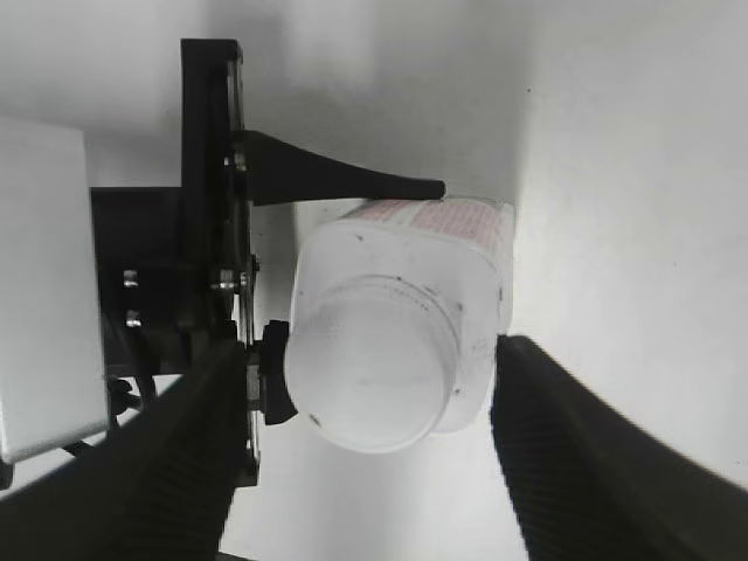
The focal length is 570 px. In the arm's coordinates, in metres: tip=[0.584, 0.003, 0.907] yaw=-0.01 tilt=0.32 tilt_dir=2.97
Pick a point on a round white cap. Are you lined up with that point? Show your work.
Round white cap: at (369, 367)
Spot straight below the gripper: (371, 379)
Error right in the picture ≈ 0.001 m
Error up in the picture ≈ 0.005 m
Picture right, in the arm's axes = (cos(yaw), sin(yaw)) = (cos(-0.01), sin(-0.01)) = (1.000, -0.010)
Picture up, in the arm's axes = (-sin(yaw), cos(yaw)) = (0.010, 1.000)
Move = error right × picture right + error up × picture up = 0.001 × (1.000, -0.010) + 0.005 × (0.010, 1.000) = (0.001, 0.005) m
New position = tip + move = (0.584, 0.003) + (0.001, 0.005) = (0.585, 0.008) m
Distance to move = √(0.001² + 0.005²) = 0.005 m
Lined up (within 0.02 m)? 0.005 < 0.02, so yes
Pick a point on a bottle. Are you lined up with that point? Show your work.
Bottle: at (401, 304)
Spot straight below the gripper: (371, 379)
Error right in the picture ≈ 0.005 m
Error up in the picture ≈ 0.016 m
Picture right, in the arm's axes = (cos(yaw), sin(yaw)) = (cos(-0.01), sin(-0.01)) = (1.000, -0.010)
Picture up, in the arm's axes = (-sin(yaw), cos(yaw)) = (0.010, 1.000)
Move = error right × picture right + error up × picture up = 0.005 × (1.000, -0.010) + 0.016 × (0.010, 1.000) = (0.005, 0.016) m
New position = tip + move = (0.584, 0.003) + (0.005, 0.016) = (0.589, 0.019) m
Distance to move = √(0.005² + 0.016²) = 0.017 m
Lined up (within 0.02 m)? 0.017 < 0.02, so yes
